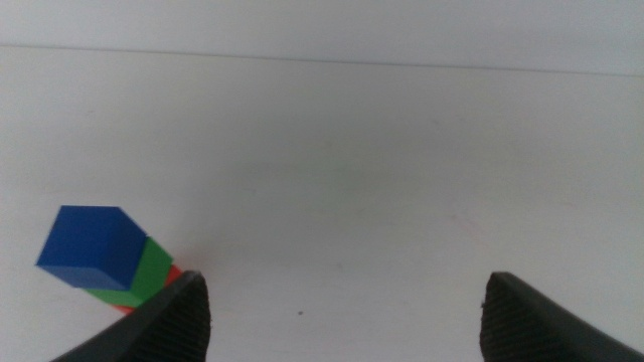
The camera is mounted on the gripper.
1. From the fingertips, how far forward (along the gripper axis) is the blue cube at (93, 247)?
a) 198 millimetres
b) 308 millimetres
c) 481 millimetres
a)
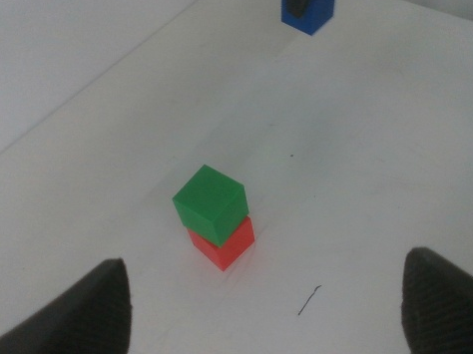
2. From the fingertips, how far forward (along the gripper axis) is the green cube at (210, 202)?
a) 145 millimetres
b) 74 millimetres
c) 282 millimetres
c)
